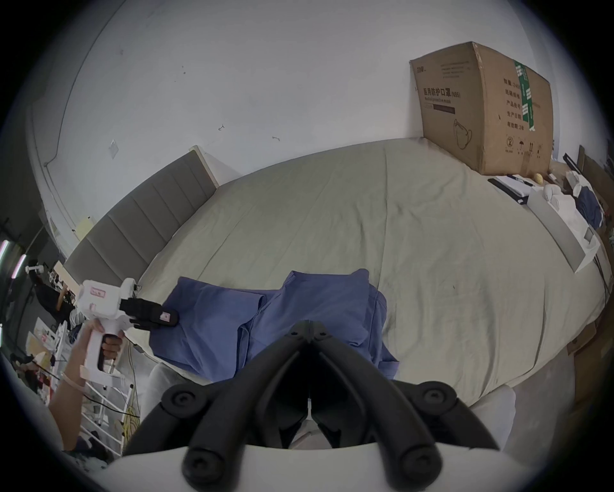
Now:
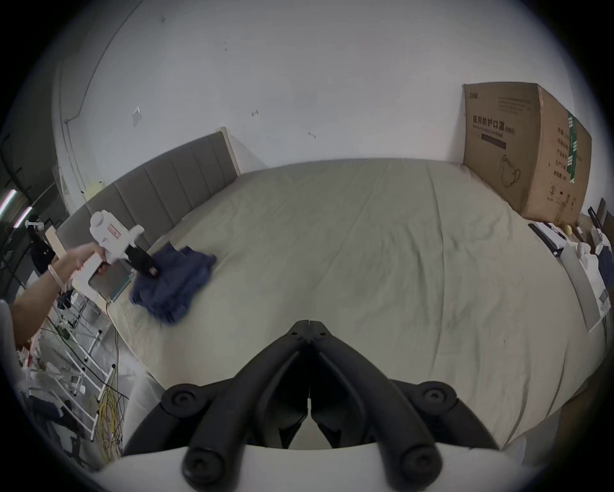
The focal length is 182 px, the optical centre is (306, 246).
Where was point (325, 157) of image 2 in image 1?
[291, 156]
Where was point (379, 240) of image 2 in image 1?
[329, 219]
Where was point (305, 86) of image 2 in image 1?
[262, 95]
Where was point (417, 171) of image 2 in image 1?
[374, 152]
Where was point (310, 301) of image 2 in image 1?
[272, 276]
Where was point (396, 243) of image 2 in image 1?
[343, 219]
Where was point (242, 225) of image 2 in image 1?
[222, 230]
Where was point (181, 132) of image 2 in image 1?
[159, 157]
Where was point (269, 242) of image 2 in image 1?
[243, 239]
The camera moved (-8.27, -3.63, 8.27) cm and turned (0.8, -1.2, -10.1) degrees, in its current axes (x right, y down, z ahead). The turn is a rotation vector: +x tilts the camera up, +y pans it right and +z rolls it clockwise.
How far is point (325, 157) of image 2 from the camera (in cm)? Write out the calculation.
Match in image 1: (291, 156)
Lens distortion: too large to triangulate
Depth by eye ≈ 101.4 cm
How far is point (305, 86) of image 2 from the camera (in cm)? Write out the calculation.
Match in image 1: (262, 95)
Lens distortion: too large to triangulate
Depth by eye ≈ 74.9 cm
